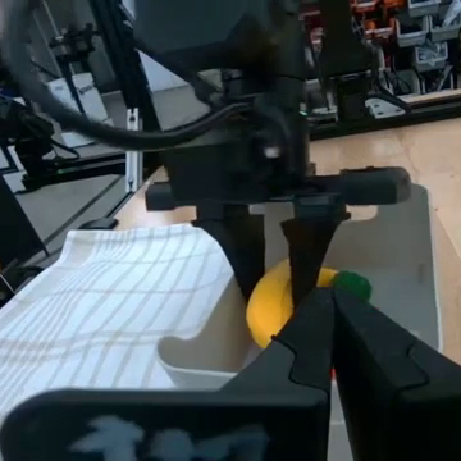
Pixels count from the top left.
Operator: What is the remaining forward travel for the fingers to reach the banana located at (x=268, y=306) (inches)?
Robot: 5.4
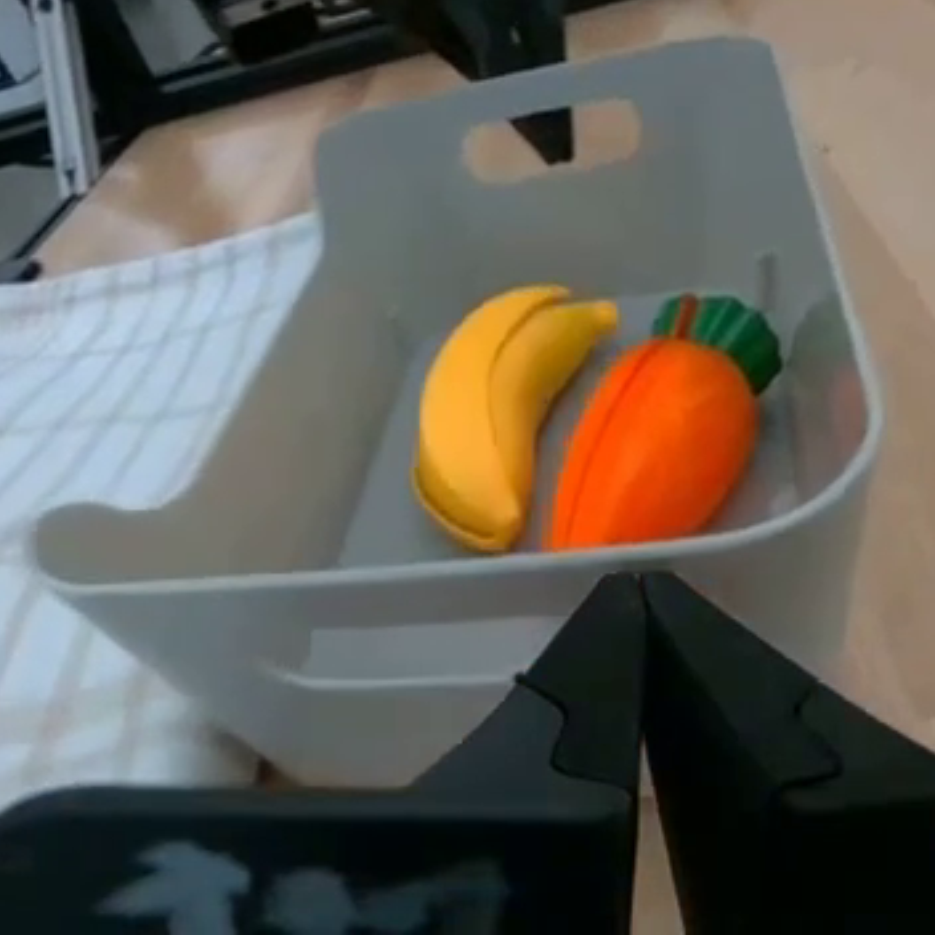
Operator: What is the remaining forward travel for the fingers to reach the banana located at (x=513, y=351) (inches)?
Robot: 5.7
